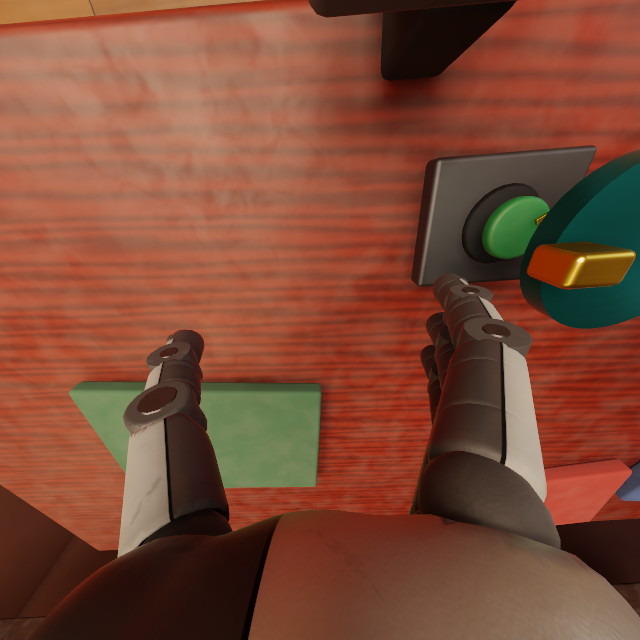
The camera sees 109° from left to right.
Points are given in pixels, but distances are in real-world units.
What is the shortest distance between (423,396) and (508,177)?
0.31 metres

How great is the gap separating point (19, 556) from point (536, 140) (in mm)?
2890

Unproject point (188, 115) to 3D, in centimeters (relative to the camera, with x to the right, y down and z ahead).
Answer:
(-11.3, -17.6, 19.6)

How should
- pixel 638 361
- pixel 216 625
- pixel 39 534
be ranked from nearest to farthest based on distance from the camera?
pixel 216 625 → pixel 638 361 → pixel 39 534

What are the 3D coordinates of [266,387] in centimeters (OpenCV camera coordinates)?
(-8.0, 10.0, 33.7)

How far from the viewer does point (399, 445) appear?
44.0 cm

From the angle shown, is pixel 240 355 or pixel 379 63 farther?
pixel 240 355

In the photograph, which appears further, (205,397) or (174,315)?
(205,397)

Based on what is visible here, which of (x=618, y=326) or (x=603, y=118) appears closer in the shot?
(x=603, y=118)

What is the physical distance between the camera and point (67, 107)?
19.1cm

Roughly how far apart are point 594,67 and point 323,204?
0.24m

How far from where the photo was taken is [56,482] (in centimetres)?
47.5

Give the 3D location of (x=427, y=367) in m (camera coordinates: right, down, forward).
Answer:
(0.062, 0.028, 0.132)

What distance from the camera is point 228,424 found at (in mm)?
359

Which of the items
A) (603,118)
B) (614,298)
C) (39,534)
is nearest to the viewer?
(614,298)

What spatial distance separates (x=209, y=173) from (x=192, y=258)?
89 millimetres

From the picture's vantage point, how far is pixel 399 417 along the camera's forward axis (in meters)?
0.40

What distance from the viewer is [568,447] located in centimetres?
45.7

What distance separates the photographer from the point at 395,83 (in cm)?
18.9

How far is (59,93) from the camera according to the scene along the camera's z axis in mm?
187

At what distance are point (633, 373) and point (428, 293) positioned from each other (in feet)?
1.27

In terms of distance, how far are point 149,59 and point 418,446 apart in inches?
24.31

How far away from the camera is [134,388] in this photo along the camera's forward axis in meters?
0.33
